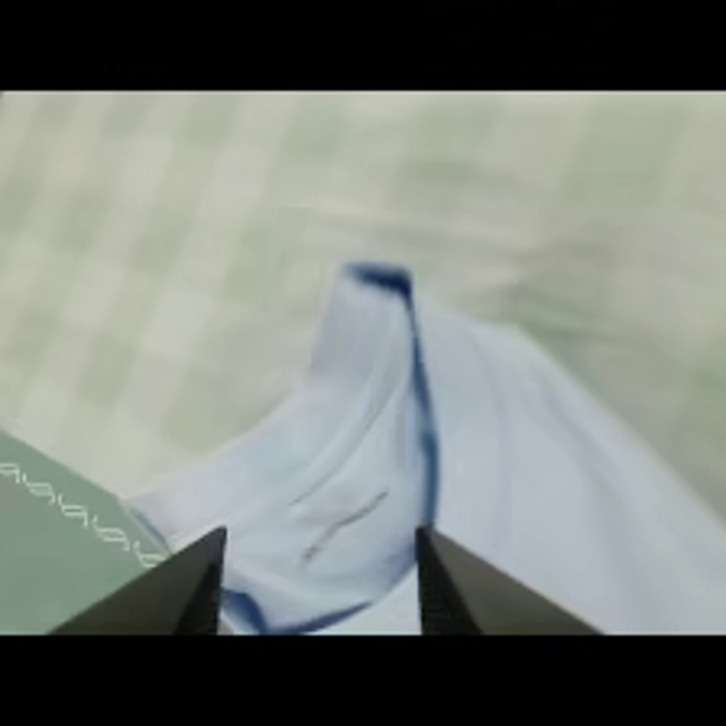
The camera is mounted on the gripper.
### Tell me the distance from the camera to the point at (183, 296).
Its depth is about 40.4 centimeters.

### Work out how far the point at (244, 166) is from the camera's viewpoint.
Roughly 39.8 centimeters.

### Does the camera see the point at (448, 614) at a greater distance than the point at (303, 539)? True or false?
False.

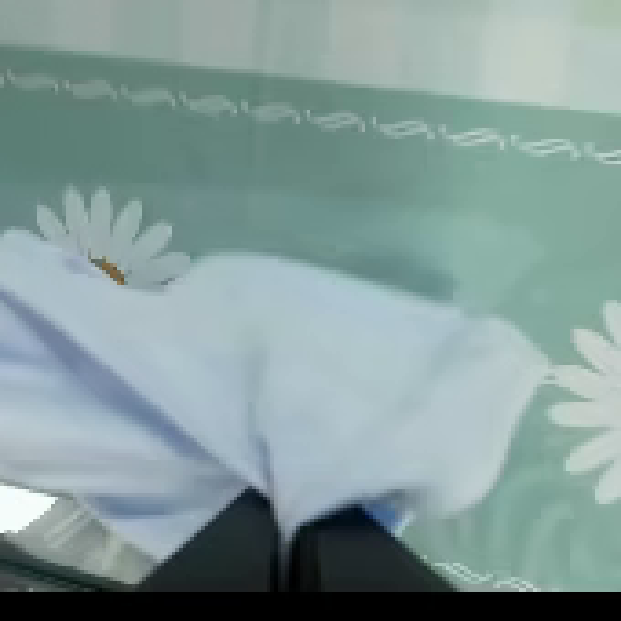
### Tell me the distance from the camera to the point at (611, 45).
Its depth is about 40.4 centimeters.

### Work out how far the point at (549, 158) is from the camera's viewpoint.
Roughly 41.6 centimeters.

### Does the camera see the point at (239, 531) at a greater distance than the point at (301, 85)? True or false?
False.

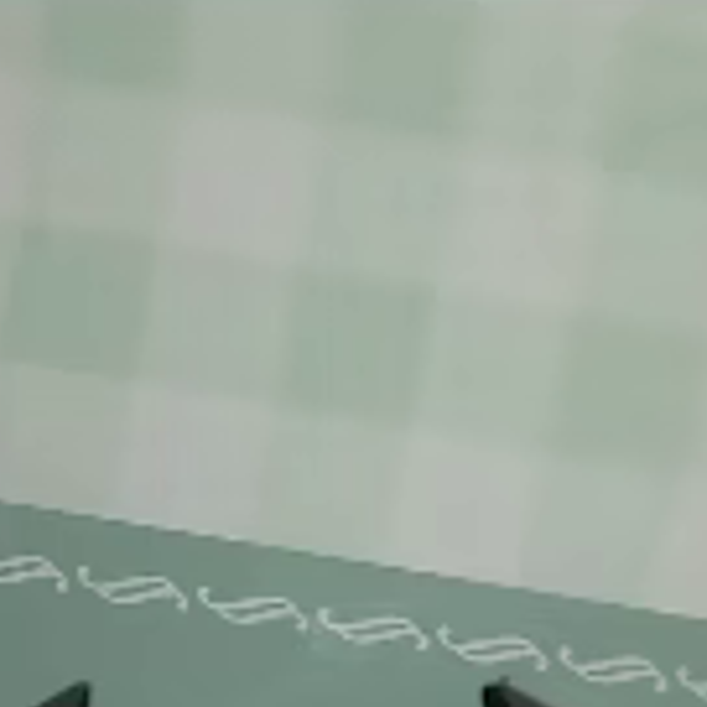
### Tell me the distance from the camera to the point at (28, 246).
Its depth is about 34.0 centimeters.

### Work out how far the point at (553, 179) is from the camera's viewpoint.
Roughly 35.0 centimeters.

